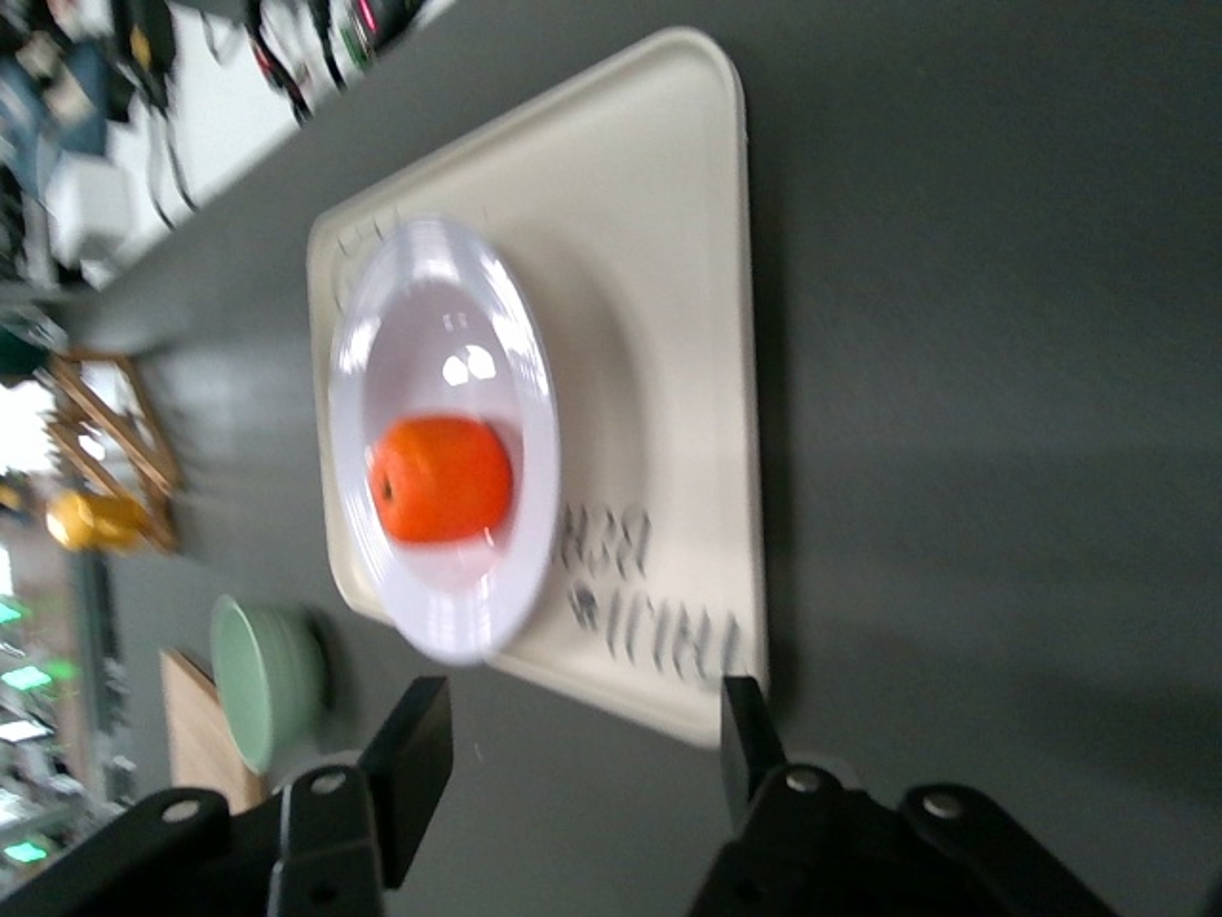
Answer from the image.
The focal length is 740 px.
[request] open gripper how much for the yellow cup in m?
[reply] About 0.067 m.
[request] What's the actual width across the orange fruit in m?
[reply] 0.067 m, roughly.
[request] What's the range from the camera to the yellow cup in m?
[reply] It's about 0.870 m away.
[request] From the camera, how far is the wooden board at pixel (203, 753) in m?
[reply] I'd say 0.858 m.
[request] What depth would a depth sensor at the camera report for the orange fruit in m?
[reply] 0.339 m.
